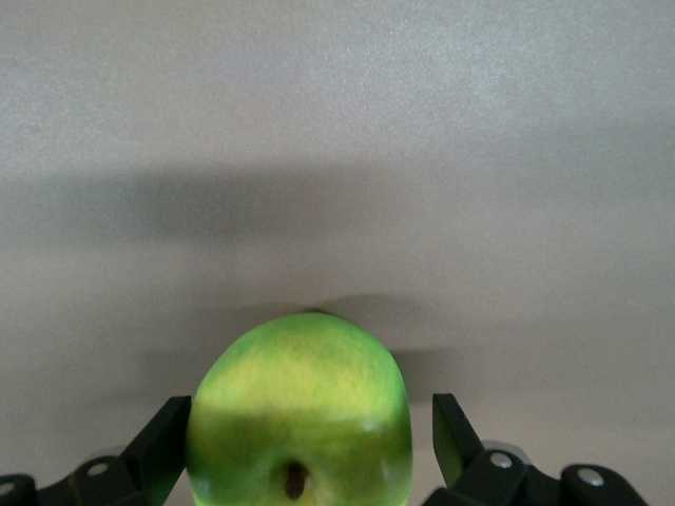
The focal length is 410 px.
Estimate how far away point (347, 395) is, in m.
0.119
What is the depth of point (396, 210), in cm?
16.3
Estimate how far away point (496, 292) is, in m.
0.171
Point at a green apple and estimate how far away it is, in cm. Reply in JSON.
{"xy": [299, 422], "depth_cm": 11.4}
